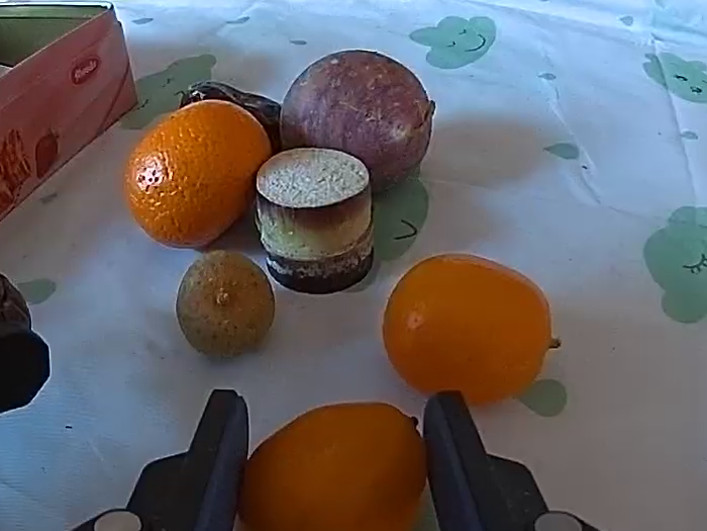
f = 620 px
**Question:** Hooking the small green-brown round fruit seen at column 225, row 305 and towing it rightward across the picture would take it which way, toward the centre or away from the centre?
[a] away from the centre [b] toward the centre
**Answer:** [b] toward the centre

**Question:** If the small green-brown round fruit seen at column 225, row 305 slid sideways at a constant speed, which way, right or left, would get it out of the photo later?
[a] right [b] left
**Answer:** [a] right

